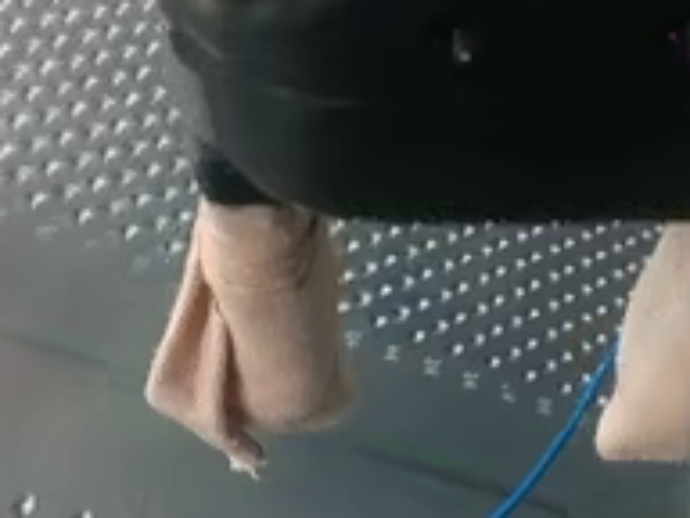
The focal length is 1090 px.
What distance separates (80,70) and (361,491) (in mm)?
245

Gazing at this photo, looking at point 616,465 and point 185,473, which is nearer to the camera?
point 185,473

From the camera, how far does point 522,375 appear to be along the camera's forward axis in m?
0.520

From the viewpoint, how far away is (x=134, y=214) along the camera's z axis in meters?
0.496

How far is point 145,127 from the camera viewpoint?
530 millimetres

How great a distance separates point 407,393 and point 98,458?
14.1 centimetres

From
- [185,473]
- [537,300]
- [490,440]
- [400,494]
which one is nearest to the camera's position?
[185,473]

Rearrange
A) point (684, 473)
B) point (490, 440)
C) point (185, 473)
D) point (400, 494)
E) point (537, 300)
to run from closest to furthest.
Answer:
point (185, 473)
point (400, 494)
point (490, 440)
point (684, 473)
point (537, 300)

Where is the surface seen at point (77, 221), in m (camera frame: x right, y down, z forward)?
(-0.115, -0.016, 0.481)

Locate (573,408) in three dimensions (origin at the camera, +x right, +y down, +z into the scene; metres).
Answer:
(0.110, 0.072, 0.519)

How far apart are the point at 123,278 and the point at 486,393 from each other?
17.2 cm

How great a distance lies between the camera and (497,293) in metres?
0.549

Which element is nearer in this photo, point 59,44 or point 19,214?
point 19,214

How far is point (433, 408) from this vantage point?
0.488m

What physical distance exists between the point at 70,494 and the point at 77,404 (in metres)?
0.038

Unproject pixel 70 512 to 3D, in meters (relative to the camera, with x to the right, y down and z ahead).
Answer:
(-0.099, 0.092, 0.400)

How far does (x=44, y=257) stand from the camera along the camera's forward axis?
0.464 metres

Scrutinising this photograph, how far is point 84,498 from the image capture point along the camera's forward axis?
15.95 inches

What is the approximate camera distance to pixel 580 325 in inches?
21.88

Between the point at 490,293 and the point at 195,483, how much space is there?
192 millimetres

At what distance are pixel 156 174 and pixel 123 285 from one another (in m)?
0.068

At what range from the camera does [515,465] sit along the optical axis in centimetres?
48.5

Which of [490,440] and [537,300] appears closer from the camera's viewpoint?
[490,440]
